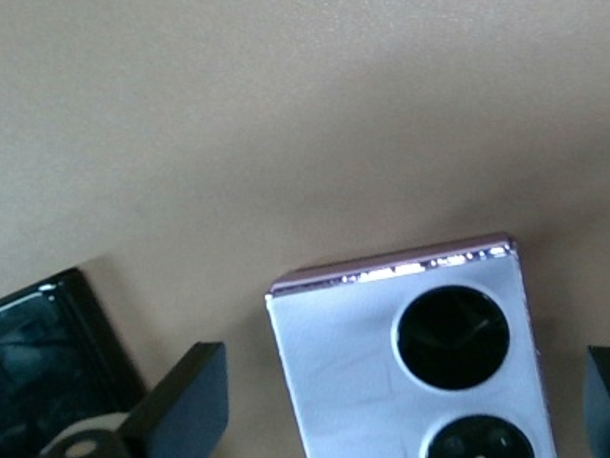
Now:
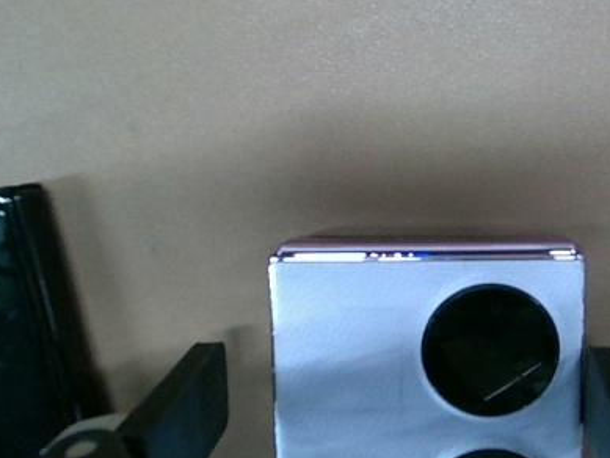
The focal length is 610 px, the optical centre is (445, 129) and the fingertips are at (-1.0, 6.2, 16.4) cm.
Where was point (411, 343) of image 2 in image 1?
[389, 342]
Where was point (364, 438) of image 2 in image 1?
[368, 423]
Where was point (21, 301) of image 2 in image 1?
[82, 363]
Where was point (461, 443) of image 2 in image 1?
[446, 414]
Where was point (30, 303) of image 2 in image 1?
[89, 362]
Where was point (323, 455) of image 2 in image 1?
[340, 441]
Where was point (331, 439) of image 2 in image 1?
[343, 428]
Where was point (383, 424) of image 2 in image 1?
[381, 409]
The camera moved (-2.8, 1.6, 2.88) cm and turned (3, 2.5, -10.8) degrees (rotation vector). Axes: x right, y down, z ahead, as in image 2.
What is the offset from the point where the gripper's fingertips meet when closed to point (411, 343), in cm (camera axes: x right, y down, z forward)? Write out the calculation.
Same point in image 1: (389, 342)
Lens distortion: small
With the camera's turn undone = (389, 342) rotated by (-3, -2.5, 10.8) degrees = (318, 363)
Shift in x = 318 − 411 = -93 px
Pixels from centre = 318 − 445 = -127 px
Depth = (focal length × move right − pixels from centre × move ahead) ÷ shift = (610 × (-2.8) − (-127) × 2.88) ÷ (-93) = (-1708 − (-365.76)) ÷ (-93) = -1342.24 ÷ (-93) = 14.4 cm
Right of the camera = (x − centre x) × depth ÷ focal length = (411 − 445) × 14.4 ÷ 610 = -0.8 cm
Down from the camera = (y − centre y) × depth ÷ focal length = (343 − 129) × 14.4 ÷ 610 = 5.1 cm
From the fingertips = (right, down, depth) − fingertips = (-0.8, 5.1, 14.4) − (-1.0, 6.2, 16.4) = (0.2, -1.1, -2.0) cm
Between the fingers? maybe
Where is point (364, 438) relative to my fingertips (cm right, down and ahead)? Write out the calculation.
Same point in image 1: (368, 423)
Lens distortion: small
With the camera's turn undone = (368, 423) rotated by (-3, -2.5, 10.8) degrees = (280, 443)
Shift in x = 280 − 364 = -84 px
Pixels from centre = 280 − 445 = -165 px
Depth = (focal length × move right − pixels from centre × move ahead) ÷ shift = (610 × (-2.8) − (-165) × 2.88) ÷ (-84) = (-1708 − (-475.2)) ÷ (-84) = -1232.8 ÷ (-84) = 14.7 cm
Right of the camera = (x − centre x) × depth ÷ focal length = (364 − 445) × 14.7 ÷ 610 = -2.0 cm
Down from the camera = (y − centre y) × depth ÷ focal length = (438 − 129) × 14.7 ÷ 610 = 7.4 cm
From the fingertips = (right, down, depth) − fingertips = (-2.0, 7.4, 14.7) − (-1.0, 6.2, 16.4) = (-1.0, 1.2, -1.7) cm
Between the fingers? maybe
